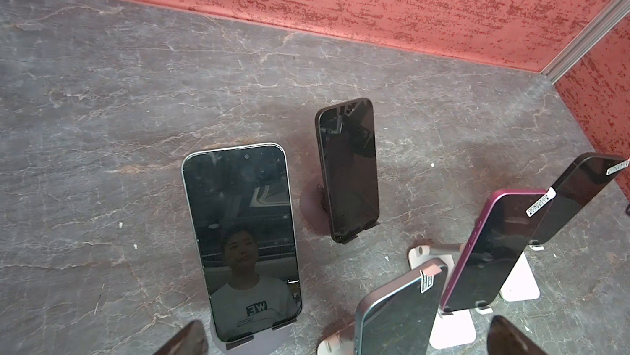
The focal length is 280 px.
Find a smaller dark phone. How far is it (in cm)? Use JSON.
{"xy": [592, 170], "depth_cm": 31.5}
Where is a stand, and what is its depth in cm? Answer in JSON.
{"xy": [334, 351], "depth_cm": 29.6}
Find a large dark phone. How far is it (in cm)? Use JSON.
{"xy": [346, 123], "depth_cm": 29.0}
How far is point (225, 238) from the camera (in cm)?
21.0
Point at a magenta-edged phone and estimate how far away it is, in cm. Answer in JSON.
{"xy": [508, 221], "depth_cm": 25.9}
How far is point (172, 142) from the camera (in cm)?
36.6
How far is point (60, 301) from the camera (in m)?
0.259
